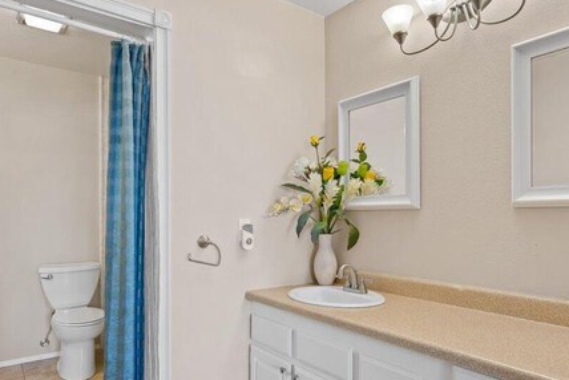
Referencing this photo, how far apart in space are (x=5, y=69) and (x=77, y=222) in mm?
1266

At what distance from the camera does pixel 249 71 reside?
2114mm

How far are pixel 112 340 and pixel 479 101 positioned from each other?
74.0 inches

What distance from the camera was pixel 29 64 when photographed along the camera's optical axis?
322 cm

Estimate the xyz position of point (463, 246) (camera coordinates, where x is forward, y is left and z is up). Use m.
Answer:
(1.62, -0.78, -0.25)

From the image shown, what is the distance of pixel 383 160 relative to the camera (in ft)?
6.63

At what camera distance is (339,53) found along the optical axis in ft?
7.62

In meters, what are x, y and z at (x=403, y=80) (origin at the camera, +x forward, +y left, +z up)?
(1.92, -0.59, 0.54)

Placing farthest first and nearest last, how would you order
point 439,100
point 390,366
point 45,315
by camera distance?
1. point 45,315
2. point 439,100
3. point 390,366

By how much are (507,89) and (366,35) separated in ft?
2.94

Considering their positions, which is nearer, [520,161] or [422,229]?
[520,161]

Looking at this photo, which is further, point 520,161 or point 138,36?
point 138,36

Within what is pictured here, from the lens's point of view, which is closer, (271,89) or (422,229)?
(422,229)

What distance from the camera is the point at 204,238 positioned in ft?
6.20

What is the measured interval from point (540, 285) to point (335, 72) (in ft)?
5.16

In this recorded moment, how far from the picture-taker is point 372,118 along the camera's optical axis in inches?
82.6

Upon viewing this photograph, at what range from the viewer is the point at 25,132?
3.17 metres

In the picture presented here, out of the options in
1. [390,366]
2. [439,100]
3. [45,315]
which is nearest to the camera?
[390,366]

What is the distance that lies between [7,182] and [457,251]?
3234 mm

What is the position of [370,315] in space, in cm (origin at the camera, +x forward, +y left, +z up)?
(147, -34, -50)

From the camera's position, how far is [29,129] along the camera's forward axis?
3.18m

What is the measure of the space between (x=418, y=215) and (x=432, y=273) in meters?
0.28

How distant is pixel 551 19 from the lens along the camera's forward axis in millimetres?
1413
